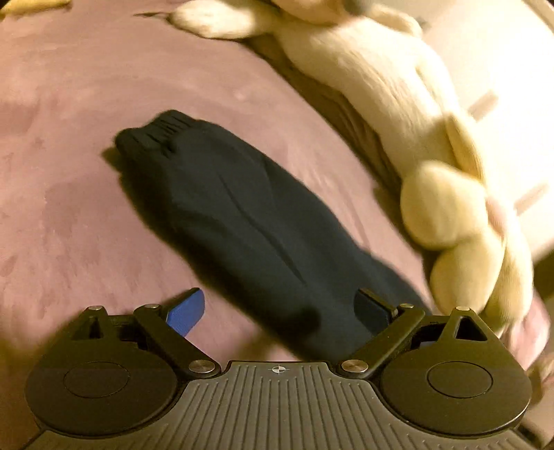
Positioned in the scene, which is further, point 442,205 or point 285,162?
point 442,205

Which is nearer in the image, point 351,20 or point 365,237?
point 365,237

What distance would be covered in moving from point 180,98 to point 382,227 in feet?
1.159

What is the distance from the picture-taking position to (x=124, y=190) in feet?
0.499

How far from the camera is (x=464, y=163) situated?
1.370ft

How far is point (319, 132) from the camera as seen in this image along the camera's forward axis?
0.467m

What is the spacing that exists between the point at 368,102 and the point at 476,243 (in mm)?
365

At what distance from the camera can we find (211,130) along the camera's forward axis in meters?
0.197

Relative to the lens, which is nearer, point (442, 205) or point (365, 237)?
point (365, 237)

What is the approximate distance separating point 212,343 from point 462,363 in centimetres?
12.8

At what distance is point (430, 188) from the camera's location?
401 millimetres

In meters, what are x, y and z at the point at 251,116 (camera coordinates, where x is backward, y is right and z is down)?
(-0.326, -0.036, -0.152)

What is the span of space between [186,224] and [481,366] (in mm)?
163

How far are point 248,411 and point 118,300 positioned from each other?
106 mm

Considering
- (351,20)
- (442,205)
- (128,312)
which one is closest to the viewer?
(128,312)

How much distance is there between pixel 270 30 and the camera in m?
0.560

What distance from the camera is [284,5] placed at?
466 mm

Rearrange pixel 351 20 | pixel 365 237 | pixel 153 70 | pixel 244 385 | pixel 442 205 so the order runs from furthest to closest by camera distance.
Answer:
1. pixel 351 20
2. pixel 442 205
3. pixel 365 237
4. pixel 153 70
5. pixel 244 385

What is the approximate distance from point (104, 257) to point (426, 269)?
524 millimetres

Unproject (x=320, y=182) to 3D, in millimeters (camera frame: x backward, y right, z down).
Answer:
(-345, 55, -63)

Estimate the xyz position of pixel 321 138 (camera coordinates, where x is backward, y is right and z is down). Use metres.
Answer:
(-0.453, 0.078, -0.166)

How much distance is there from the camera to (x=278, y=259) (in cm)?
17.2

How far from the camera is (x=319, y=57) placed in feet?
1.675
